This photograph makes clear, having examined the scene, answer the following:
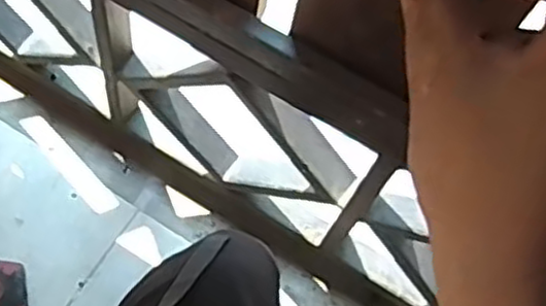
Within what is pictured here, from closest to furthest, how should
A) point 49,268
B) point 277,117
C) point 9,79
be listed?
1. point 277,117
2. point 49,268
3. point 9,79

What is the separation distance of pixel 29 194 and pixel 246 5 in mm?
488

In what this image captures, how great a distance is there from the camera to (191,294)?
0.69 meters

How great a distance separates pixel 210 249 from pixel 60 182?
267 mm

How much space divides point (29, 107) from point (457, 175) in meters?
0.83

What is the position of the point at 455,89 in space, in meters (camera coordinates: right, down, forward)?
(0.058, -0.020, 0.242)

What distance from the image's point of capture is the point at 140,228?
0.92 m

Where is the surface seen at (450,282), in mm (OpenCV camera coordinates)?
(61, 46, 263)

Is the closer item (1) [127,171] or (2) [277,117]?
(2) [277,117]

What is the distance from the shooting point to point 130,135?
36.71 inches

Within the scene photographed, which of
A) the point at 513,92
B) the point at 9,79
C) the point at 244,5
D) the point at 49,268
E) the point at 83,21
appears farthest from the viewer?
the point at 9,79

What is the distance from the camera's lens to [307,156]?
0.72m

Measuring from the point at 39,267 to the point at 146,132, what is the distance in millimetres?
220

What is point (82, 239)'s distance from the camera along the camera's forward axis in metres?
0.91

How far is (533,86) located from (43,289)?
759mm

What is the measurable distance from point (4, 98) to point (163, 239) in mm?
305

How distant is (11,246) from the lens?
2.936ft

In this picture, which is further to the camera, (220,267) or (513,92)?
(220,267)

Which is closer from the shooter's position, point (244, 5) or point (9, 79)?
point (244, 5)

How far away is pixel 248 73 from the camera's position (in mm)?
636

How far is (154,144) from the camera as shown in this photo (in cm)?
92.1

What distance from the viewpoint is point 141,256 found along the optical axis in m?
0.90

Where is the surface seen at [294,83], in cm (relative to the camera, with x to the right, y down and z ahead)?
(1.7, -5.7, 60.7)
